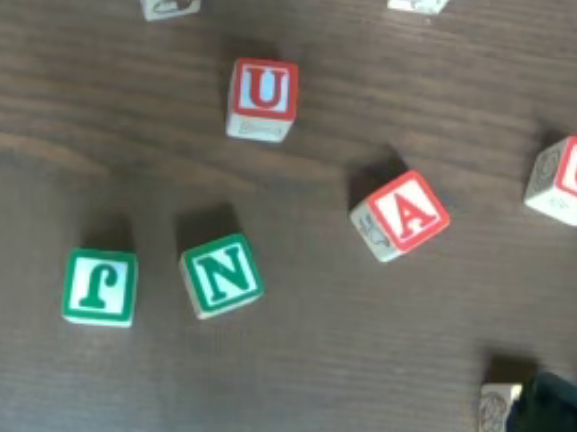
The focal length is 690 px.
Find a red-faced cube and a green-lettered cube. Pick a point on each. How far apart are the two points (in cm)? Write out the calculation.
Red-faced cube: at (399, 218), depth ≈ 31.7 cm
Green-lettered cube: at (101, 277), depth ≈ 30.2 cm
Difference across the image ≈ 13.7 cm
Depth difference = 31.7 − 30.2 = 1.5 cm
Total distance = √(difference across the image² + depth difference²) = √(13.7² + 1.5²) = 13.8 cm
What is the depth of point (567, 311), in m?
0.338
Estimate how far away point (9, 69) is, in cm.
36.2
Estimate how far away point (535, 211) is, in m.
0.352
